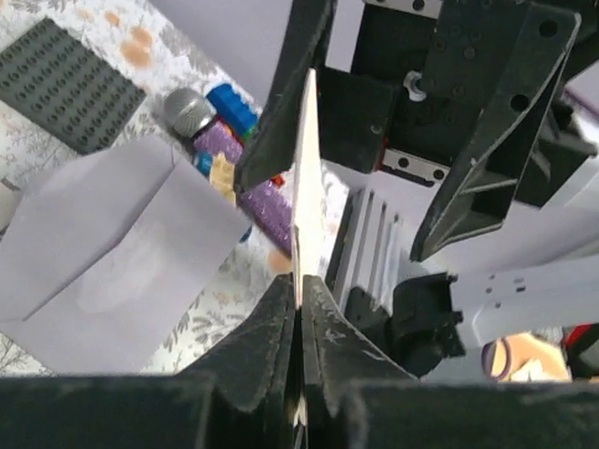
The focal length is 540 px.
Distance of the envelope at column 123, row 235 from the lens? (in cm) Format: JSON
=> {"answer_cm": 45.6}
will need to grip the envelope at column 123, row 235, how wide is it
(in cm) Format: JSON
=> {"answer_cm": 16.3}
